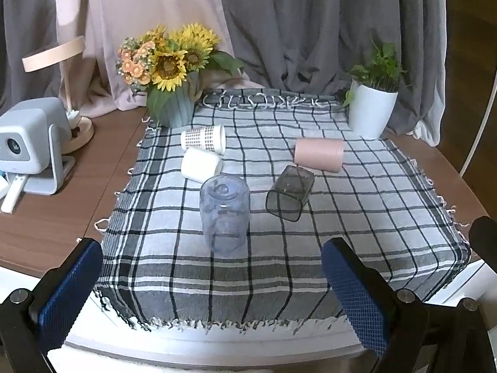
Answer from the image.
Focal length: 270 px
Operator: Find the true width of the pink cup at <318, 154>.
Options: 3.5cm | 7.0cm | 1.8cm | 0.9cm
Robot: 7.0cm
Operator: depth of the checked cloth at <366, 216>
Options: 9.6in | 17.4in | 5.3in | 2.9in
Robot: 17.4in
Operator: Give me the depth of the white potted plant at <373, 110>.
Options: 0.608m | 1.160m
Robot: 0.608m
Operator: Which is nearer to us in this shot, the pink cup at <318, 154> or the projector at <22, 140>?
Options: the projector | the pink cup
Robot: the projector
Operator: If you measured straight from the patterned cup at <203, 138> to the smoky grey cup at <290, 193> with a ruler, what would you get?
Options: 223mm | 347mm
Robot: 223mm
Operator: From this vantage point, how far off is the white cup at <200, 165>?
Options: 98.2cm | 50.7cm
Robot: 50.7cm
